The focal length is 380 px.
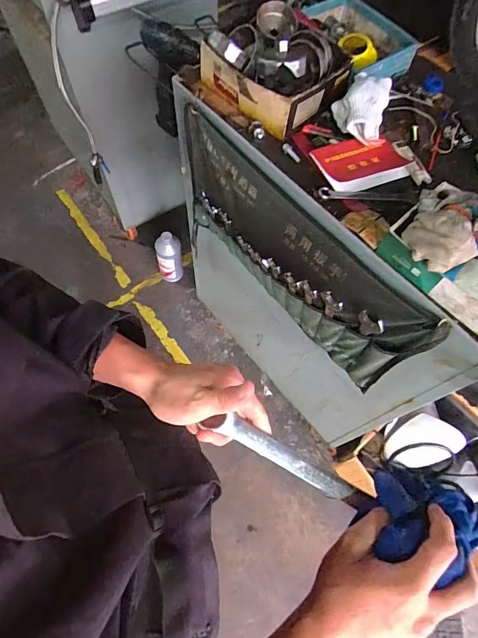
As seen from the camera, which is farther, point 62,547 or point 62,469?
point 62,469

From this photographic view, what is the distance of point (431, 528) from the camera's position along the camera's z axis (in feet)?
1.03

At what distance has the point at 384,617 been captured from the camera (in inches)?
11.53

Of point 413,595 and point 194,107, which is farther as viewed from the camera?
point 194,107

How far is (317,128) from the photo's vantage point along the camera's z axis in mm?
663

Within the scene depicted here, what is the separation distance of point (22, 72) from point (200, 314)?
1753 mm

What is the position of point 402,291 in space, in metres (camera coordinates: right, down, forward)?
(0.230, -0.039, 0.540)

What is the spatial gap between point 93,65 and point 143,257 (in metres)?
0.77

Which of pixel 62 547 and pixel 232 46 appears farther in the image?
pixel 232 46

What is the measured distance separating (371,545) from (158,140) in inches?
52.49

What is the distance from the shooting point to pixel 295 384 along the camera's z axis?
112.6 cm

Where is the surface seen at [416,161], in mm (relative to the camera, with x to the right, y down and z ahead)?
(290, -257, 627)

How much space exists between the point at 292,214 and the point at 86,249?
151.6cm

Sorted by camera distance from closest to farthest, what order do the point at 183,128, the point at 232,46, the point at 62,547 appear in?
the point at 62,547, the point at 232,46, the point at 183,128

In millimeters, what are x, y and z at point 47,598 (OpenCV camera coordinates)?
(-104, 152, 209)

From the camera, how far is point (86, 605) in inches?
8.57

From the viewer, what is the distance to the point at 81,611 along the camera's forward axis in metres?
0.21

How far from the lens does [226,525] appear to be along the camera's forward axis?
4.164 ft

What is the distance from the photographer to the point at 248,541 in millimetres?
1238

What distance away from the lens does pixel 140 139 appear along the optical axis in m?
1.32

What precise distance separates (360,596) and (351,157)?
591mm

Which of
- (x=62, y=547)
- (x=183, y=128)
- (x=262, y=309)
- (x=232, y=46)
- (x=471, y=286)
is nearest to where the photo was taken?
(x=62, y=547)

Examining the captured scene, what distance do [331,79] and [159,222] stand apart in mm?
1109
